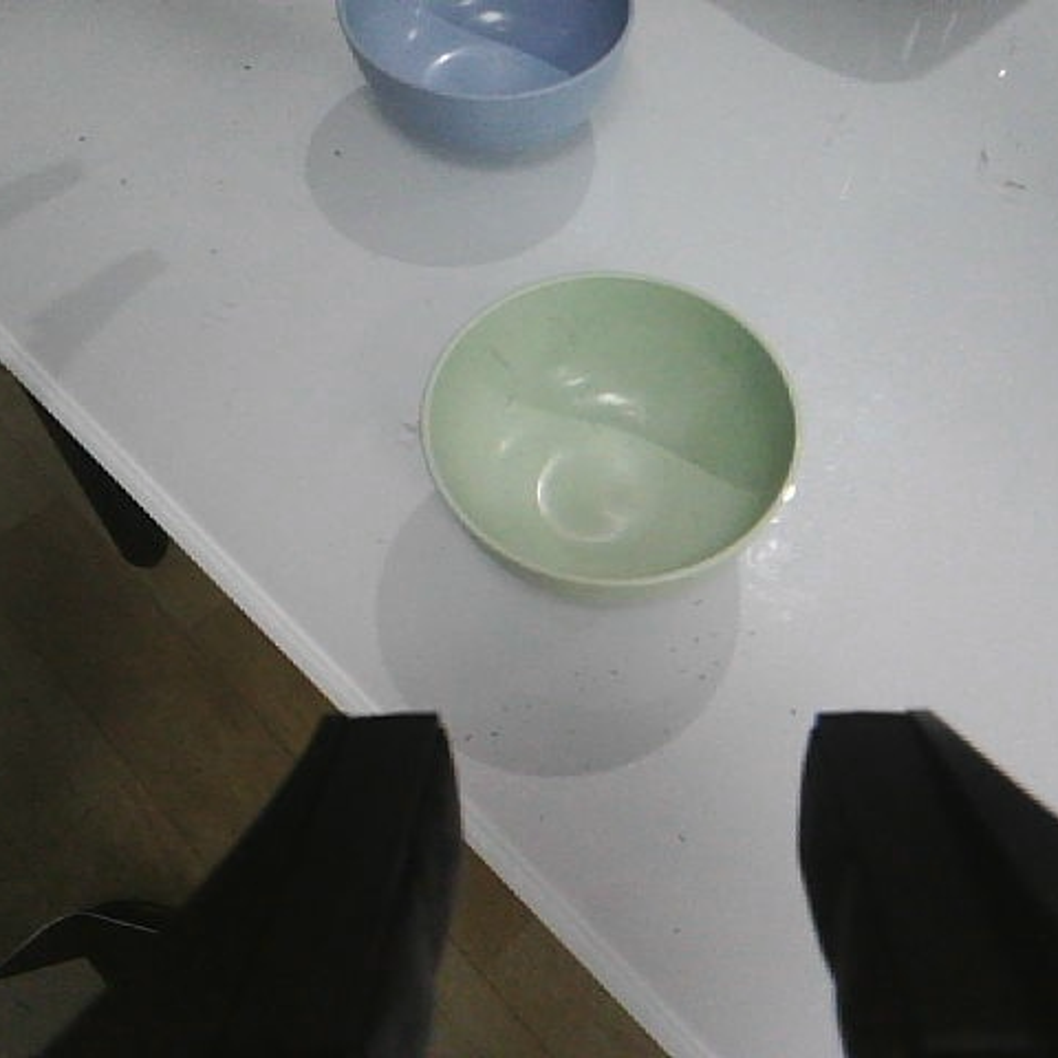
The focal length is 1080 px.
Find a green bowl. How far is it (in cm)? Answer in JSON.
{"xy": [607, 419], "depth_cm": 42.6}
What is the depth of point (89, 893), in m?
1.037
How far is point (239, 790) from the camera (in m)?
1.090
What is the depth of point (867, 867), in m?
0.089
